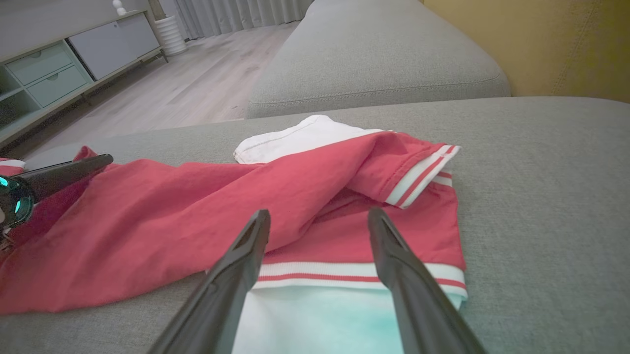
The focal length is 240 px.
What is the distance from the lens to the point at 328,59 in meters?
0.545

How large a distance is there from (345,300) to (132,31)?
3.000 meters

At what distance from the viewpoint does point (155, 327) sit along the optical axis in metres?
0.155

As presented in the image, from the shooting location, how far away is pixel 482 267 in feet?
0.485

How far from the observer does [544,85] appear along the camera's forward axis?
41.3cm

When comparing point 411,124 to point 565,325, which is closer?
point 565,325

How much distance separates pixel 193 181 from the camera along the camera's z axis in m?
0.191

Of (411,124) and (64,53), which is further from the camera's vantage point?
(64,53)

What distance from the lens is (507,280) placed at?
14.1cm

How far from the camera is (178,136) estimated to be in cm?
36.4

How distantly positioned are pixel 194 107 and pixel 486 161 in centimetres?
162.6

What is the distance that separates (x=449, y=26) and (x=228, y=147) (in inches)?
27.15

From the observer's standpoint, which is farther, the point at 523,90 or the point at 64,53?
the point at 64,53

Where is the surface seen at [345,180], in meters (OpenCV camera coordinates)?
(0.021, -0.011, 0.168)

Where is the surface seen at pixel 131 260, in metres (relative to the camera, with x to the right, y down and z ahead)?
(-0.130, 0.045, 0.168)

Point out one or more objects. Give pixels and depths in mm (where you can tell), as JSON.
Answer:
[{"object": "yellow backrest", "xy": [556, 44], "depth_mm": 375}, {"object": "striped sleeve band", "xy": [344, 270]}, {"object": "low cabinet", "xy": [49, 64], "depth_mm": 1504}]

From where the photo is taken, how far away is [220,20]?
3144 mm

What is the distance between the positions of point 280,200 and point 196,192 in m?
0.076
